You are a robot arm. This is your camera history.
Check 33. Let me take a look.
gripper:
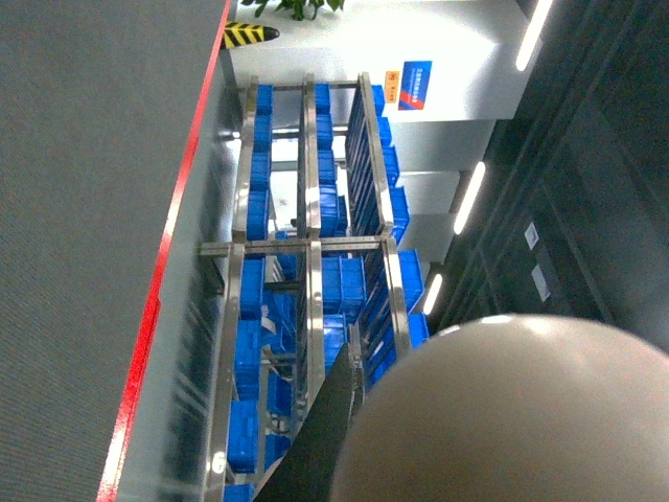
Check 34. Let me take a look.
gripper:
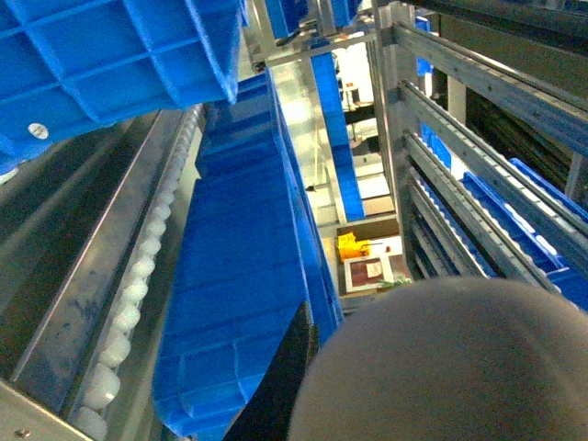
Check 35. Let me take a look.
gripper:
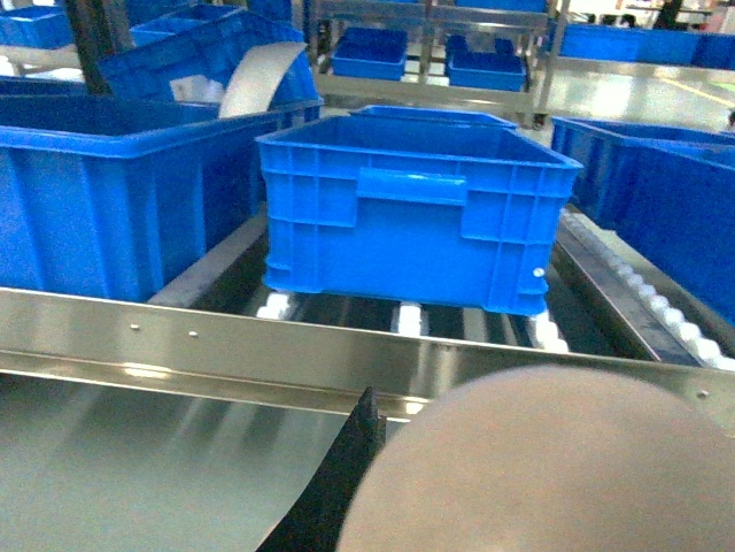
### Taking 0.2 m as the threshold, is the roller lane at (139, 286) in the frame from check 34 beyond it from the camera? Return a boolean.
true

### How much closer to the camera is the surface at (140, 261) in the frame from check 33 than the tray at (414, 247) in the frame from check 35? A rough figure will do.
0.11 m

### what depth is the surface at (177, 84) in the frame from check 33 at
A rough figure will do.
0.51 m

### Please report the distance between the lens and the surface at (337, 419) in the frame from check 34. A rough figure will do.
0.07 m

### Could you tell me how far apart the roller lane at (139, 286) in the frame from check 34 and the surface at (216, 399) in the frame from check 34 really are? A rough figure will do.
0.13 m

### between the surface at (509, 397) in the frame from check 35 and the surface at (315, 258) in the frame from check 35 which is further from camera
the surface at (315, 258) in the frame from check 35

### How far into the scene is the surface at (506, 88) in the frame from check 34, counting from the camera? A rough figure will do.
0.51 m

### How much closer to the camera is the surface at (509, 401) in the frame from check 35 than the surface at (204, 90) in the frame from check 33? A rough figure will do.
0.57 m

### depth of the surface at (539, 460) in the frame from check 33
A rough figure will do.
0.06 m

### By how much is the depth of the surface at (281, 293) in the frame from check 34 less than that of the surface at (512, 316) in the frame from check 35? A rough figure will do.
0.10 m

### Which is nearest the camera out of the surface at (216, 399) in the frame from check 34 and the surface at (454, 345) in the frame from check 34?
the surface at (454, 345) in the frame from check 34

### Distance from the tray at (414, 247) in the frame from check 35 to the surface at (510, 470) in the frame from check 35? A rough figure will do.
0.42 m

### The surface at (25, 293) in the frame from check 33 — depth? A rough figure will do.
0.24 m

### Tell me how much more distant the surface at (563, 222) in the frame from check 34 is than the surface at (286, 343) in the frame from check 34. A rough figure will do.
0.39 m

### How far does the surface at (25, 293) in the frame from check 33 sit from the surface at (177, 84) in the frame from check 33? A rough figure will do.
0.36 m

